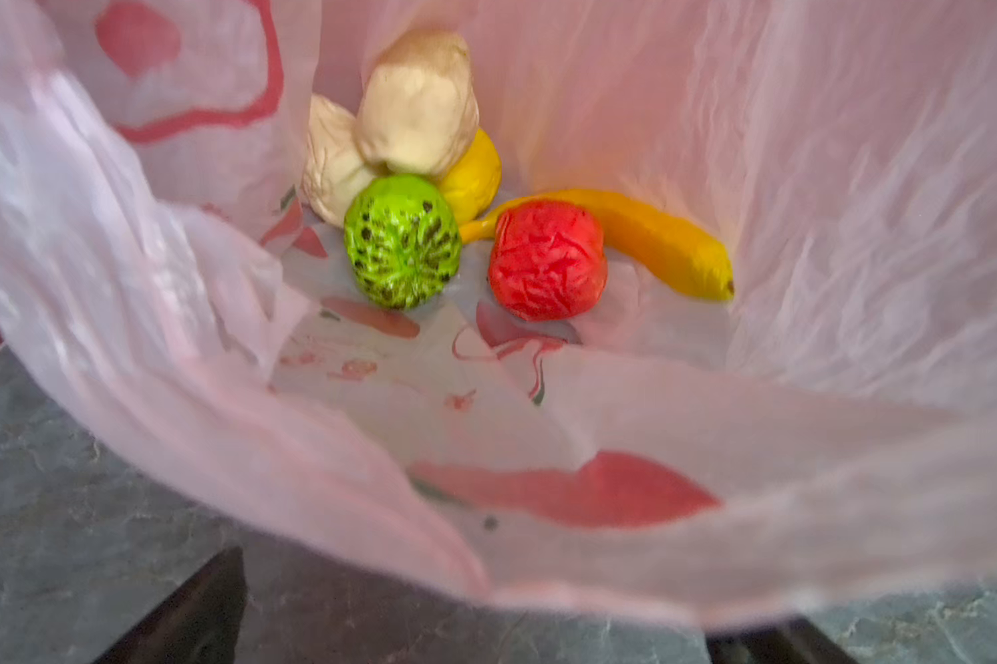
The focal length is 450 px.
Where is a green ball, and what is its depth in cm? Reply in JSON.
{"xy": [400, 221], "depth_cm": 24.7}
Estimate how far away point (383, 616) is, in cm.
17.3
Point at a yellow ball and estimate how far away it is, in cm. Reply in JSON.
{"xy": [471, 182], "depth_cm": 30.8}
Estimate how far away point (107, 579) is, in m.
0.174
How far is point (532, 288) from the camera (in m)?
0.250
